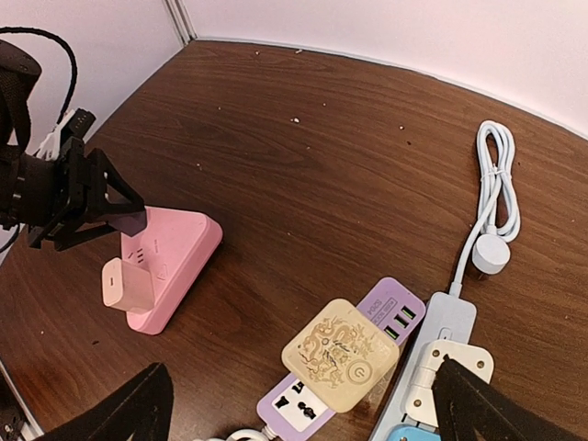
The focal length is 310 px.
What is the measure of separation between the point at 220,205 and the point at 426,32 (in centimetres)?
39.0

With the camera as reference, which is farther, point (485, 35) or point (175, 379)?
point (485, 35)

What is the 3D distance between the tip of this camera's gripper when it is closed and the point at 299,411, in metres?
0.150

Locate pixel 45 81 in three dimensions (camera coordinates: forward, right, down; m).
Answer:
(0.384, -0.444, -0.241)

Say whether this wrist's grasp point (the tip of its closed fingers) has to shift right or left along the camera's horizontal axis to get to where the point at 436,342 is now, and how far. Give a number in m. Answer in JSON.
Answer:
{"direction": "right", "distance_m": 0.103}

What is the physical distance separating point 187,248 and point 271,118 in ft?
0.742

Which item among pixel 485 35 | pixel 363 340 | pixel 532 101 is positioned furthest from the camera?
pixel 532 101

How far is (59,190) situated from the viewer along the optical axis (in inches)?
7.86

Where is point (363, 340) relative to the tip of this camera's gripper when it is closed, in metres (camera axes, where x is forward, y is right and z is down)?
(0.082, 0.037, 0.018)

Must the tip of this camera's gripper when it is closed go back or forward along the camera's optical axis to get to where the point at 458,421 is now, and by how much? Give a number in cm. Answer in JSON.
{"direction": "back", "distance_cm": 1.9}

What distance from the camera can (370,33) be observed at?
1.431 feet

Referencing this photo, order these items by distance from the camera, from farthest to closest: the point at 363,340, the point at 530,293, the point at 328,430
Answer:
the point at 530,293
the point at 328,430
the point at 363,340

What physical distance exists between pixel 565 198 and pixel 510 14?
0.256 meters

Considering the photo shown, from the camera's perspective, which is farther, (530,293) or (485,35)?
(485,35)

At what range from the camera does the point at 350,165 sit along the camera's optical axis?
13.95 inches

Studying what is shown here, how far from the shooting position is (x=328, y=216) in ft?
1.067

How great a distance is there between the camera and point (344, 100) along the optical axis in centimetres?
41.2

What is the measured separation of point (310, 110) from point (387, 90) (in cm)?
11.8

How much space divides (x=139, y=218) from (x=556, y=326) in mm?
440

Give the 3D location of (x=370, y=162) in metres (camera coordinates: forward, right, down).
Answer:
(0.353, 0.084, -0.065)

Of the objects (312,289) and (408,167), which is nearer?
(312,289)

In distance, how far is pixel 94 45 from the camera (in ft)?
1.465

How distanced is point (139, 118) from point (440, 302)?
0.521 m

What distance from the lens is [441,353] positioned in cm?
20.0

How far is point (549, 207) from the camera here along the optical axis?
0.288 m

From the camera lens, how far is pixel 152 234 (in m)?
0.294

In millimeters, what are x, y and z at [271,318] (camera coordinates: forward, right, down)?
(281, -25, 93)
